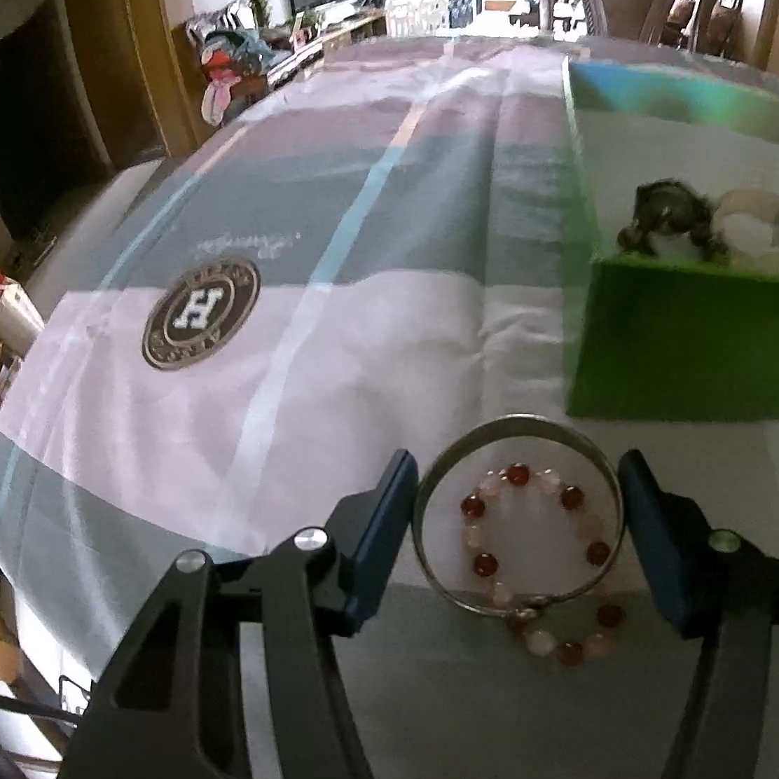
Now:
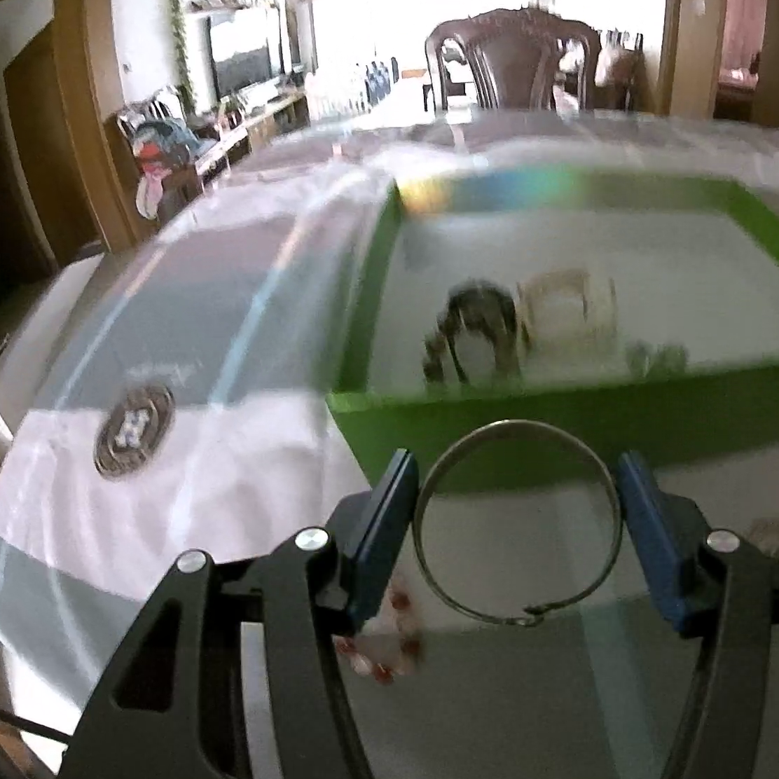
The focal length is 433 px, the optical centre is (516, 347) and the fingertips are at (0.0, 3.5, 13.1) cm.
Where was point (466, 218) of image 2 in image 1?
[637, 119]
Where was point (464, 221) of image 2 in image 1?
[636, 122]
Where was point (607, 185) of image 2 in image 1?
out of view
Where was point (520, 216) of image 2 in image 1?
[692, 129]
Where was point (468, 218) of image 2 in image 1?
[639, 119]
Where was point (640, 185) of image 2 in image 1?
out of view
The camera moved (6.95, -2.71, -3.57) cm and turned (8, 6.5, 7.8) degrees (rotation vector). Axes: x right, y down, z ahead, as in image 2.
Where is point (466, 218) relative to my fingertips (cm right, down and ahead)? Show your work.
In image 1: (637, 119)
Lens distortion: too large to triangulate
Estimated depth ≈ 31.0 cm
Right of the camera ≈ -3.8 cm
Down from the camera ≈ -9.6 cm
Offset = (right, down, depth) − fingertips = (-3.8, -9.6, 31.0) − (0.0, 3.5, 13.1) = (-3.8, -13.1, 17.9) cm
Is that point where the fingertips would close? no
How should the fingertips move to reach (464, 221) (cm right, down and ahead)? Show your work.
In image 1: (636, 122)
Lens distortion: too large to triangulate
Estimated depth ≈ 31.1 cm
Right of the camera ≈ -3.9 cm
Down from the camera ≈ -9.4 cm
Offset = (right, down, depth) − fingertips = (-3.9, -9.4, 31.1) − (0.0, 3.5, 13.1) = (-3.9, -12.9, 18.0) cm
Is that point where the fingertips would close? no
